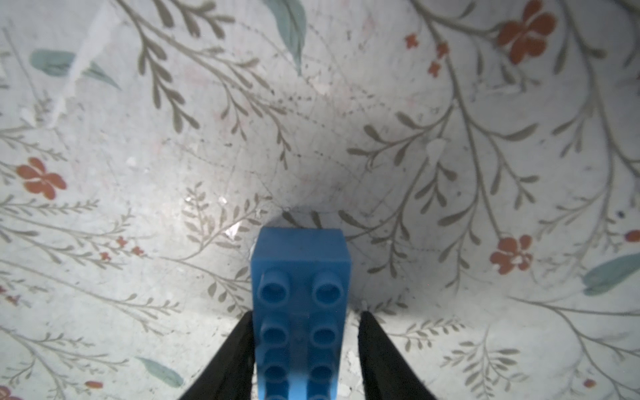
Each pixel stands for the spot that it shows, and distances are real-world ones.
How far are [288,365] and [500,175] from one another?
0.324 feet

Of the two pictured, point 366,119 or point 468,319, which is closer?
point 366,119

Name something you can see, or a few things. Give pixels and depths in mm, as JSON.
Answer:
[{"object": "light blue brick", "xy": [300, 277], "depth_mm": 70}]

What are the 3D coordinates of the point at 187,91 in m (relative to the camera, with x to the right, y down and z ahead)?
(-0.038, -0.031, 0.070)

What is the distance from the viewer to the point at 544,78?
0.072 meters

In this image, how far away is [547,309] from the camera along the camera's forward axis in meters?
0.105

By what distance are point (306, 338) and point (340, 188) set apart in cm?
4.9

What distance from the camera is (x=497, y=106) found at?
75mm

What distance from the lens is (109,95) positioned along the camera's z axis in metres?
0.070

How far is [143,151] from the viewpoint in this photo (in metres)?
0.076

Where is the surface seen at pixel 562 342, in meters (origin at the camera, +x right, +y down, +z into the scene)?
(0.126, 0.068, 0.112)

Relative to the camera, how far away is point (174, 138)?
0.245 ft

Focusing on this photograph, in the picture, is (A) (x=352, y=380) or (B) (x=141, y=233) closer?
(B) (x=141, y=233)

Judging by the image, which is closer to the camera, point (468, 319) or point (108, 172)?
point (108, 172)

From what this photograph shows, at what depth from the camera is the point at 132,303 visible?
96 millimetres

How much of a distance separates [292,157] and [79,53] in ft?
0.224

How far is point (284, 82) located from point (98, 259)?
0.096 metres

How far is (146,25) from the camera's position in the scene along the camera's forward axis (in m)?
0.064
